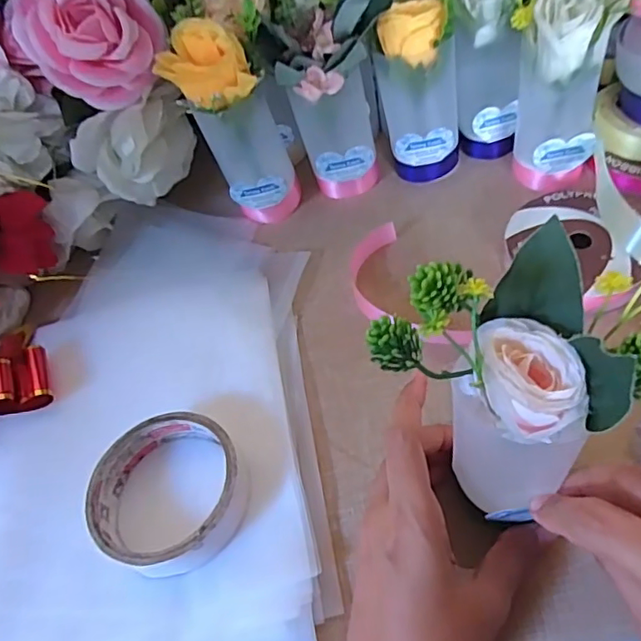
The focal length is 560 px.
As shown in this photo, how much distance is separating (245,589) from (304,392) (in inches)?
4.68

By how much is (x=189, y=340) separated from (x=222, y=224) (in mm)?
122

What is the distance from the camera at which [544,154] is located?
39.9cm

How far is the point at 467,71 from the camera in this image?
418mm

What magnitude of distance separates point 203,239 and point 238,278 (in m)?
0.06

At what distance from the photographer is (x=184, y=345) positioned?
1.307ft

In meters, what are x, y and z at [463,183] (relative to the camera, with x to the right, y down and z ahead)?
(0.117, -0.112, 0.452)

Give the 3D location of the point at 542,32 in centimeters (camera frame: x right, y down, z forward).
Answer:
(13.5, -17.5, 33.4)

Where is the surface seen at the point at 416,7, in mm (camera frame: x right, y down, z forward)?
(64, -208, 368)

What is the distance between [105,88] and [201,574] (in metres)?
0.33

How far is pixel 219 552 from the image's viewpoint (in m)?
0.30

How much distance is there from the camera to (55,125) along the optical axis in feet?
1.47

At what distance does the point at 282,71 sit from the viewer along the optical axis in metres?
0.37

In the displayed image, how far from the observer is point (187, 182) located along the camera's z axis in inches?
18.78

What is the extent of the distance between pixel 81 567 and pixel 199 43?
326 mm

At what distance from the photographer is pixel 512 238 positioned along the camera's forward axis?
383 mm

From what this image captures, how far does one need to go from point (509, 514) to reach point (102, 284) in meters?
0.34

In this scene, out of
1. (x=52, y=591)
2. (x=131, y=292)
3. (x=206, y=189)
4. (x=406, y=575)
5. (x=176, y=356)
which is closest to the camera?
(x=406, y=575)

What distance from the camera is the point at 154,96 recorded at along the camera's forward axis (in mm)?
419

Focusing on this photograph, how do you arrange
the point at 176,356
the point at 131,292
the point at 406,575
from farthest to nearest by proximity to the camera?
1. the point at 131,292
2. the point at 176,356
3. the point at 406,575

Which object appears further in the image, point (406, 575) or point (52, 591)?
point (52, 591)

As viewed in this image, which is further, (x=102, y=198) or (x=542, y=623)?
(x=102, y=198)
